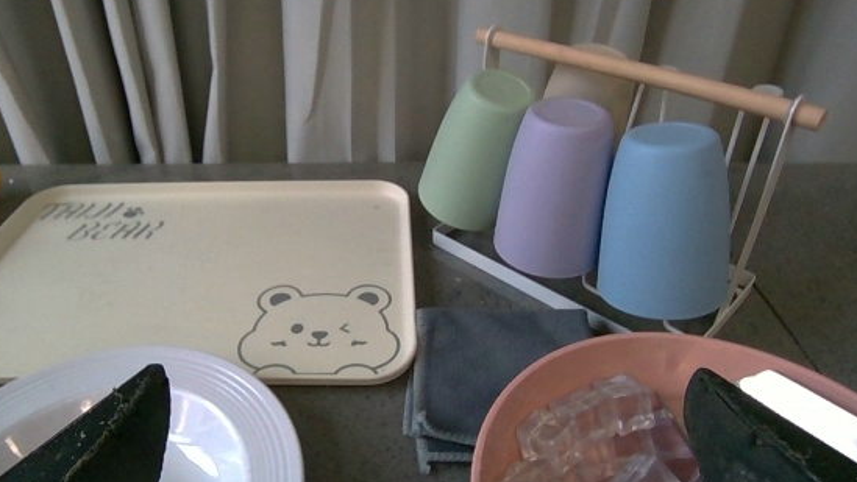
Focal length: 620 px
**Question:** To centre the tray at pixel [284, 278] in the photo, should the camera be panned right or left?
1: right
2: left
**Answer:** 2: left

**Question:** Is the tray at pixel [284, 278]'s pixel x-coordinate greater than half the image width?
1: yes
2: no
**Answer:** 2: no

